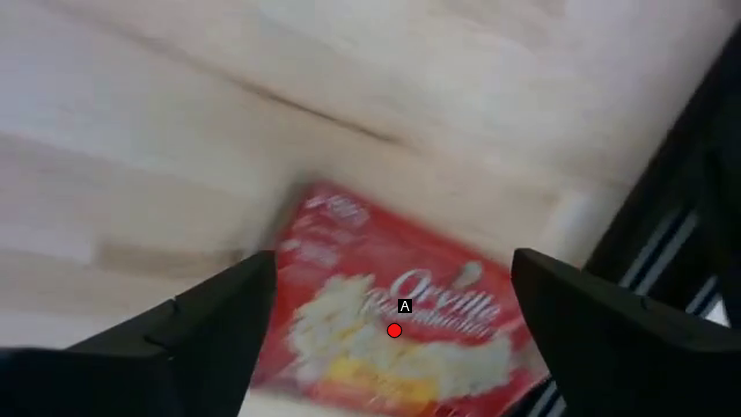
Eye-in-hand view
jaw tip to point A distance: 9cm.
